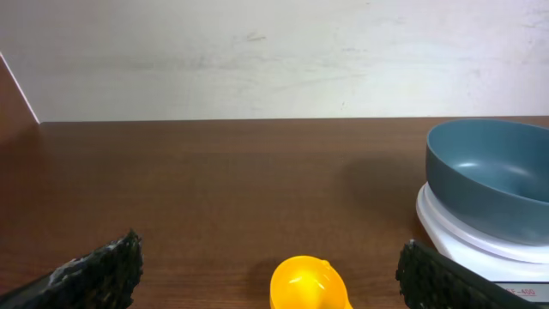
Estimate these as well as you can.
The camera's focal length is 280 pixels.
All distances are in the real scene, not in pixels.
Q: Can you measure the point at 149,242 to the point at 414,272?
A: 30.9 cm
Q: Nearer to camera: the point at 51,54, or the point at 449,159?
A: The point at 449,159
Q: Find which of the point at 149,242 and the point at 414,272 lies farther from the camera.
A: The point at 149,242
